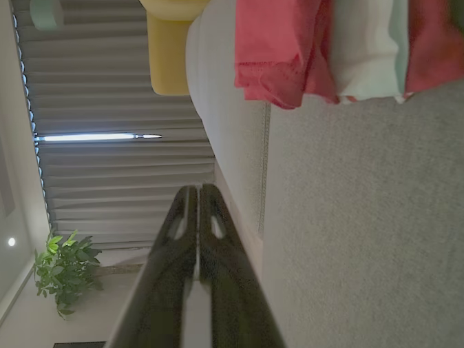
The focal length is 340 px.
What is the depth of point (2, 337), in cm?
302.7
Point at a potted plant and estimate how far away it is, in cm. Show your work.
Pixel: (67, 262)
Endpoints: (37, 293), (93, 248)
Apparent size = sqrt((93 - 37)**2 + (293 - 248)**2) = 72 px
Physical size ~ 76.1 cm
Depth = focal length * physical size / apparent size = 340 * 76.1 / 72 = 359.4 cm
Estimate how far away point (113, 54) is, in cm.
350.5
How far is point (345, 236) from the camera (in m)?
0.214
